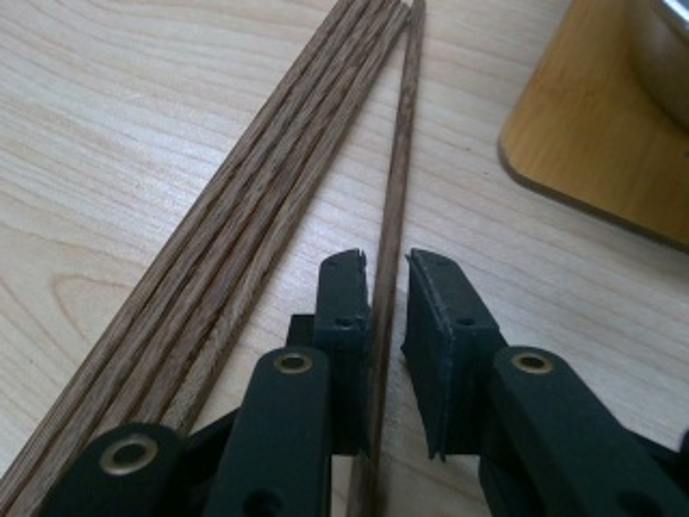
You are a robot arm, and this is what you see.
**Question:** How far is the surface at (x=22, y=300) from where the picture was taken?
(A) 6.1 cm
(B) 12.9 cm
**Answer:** B

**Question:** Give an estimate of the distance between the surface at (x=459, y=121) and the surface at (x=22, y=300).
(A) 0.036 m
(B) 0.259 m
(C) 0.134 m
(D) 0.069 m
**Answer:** C

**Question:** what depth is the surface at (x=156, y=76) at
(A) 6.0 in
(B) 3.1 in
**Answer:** A

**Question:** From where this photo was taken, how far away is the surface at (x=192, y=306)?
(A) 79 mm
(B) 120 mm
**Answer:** B

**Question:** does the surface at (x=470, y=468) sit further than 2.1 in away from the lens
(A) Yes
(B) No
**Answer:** A

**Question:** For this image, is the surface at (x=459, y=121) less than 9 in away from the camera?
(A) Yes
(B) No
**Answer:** A

